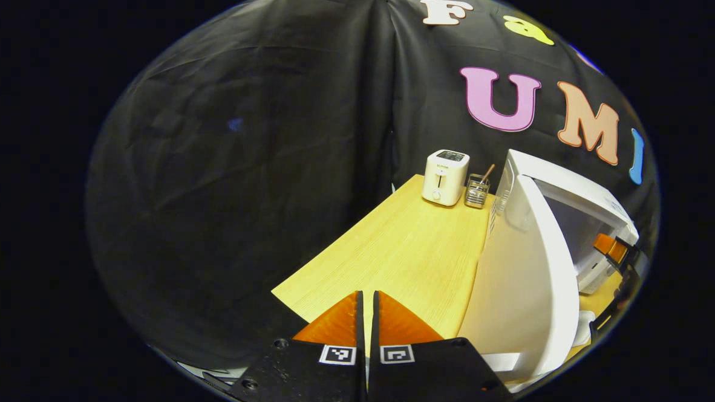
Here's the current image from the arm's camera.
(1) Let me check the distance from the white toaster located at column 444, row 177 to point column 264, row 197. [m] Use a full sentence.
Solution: distance from the white toaster located at column 444, row 177 to point column 264, row 197 is roughly 0.523 metres
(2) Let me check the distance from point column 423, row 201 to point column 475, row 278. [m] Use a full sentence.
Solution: distance from point column 423, row 201 to point column 475, row 278 is roughly 0.365 metres
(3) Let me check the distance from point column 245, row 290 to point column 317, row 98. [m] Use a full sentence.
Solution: distance from point column 245, row 290 to point column 317, row 98 is roughly 0.667 metres
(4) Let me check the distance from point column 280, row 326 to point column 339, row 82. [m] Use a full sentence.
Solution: distance from point column 280, row 326 to point column 339, row 82 is roughly 1.012 metres
